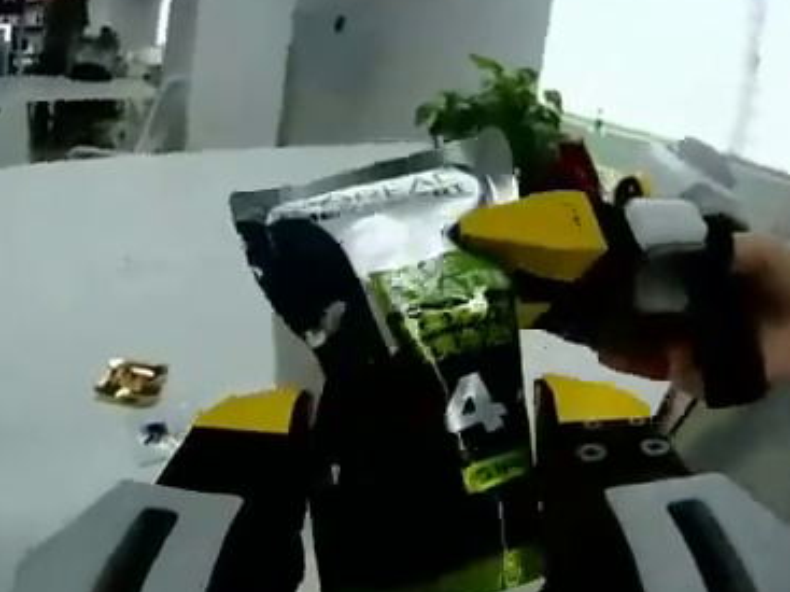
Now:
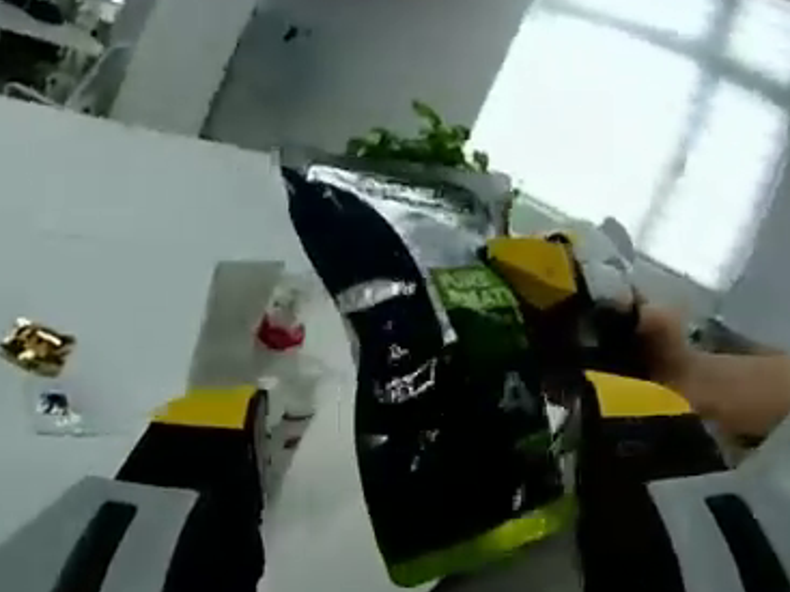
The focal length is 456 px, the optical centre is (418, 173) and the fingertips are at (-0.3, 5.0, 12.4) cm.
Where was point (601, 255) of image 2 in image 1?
[675, 185]
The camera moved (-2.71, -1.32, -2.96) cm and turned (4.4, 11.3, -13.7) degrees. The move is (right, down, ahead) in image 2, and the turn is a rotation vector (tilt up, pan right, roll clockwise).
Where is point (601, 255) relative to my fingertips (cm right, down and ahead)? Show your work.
In image 1: (675, 185)
Lens distortion: too large to triangulate
Estimated depth ~ 27.0 cm
Right of the camera ~ 11.7 cm
Down from the camera ~ 5.2 cm
From the fingertips = (right, down, depth) - fingertips = (11.7, 5.2, 27.0) - (-0.3, 5.0, 12.4) = (12.0, 0.2, 14.6) cm
If I closed now, would that point be between the fingertips? no
